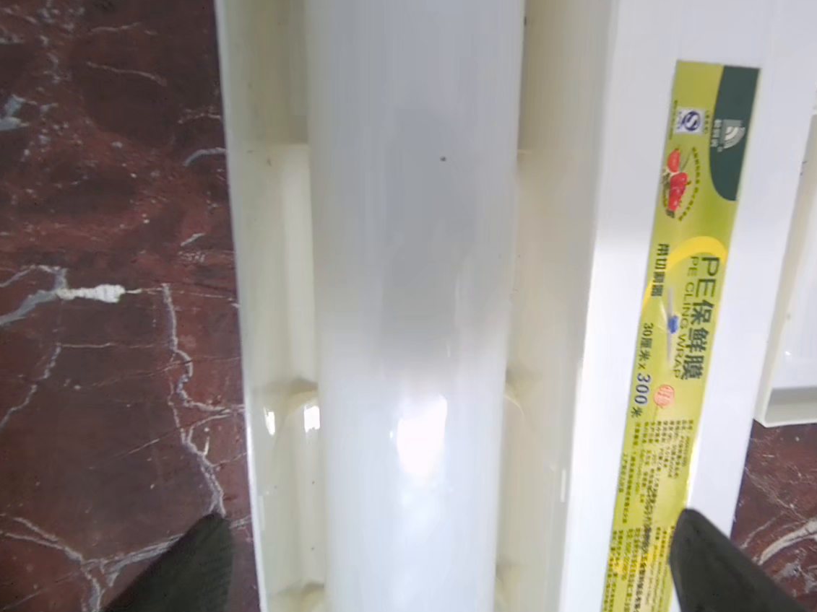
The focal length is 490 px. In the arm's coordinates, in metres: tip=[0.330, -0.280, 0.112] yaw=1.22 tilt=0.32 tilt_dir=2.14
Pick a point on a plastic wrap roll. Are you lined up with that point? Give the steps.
Plastic wrap roll: pixel (417, 200)
Spot straight below the gripper: (423, 432)
Gap right in the picture ≈ -0.001 m
Gap up in the picture ≈ 0.057 m
Picture right, in the arm's axes = (cos(yaw), sin(yaw)) = (cos(1.22), sin(1.22)) = (0.344, 0.939)
Picture up, in the arm's axes = (-sin(yaw), cos(yaw)) = (-0.939, 0.344)
Move = gap right × picture right + gap up × picture up = -0.001 × (0.344, 0.939) + 0.057 × (-0.939, 0.344) = (-0.054, 0.019) m
Target = tip + move = (0.330, -0.280) + (-0.054, 0.019) = (0.276, -0.261) m
Length of the move = √((-0.054)² + 0.019²) = 0.057 m
Lined up (within 0.02 m)? 0.057 ≥ 0.02, so no
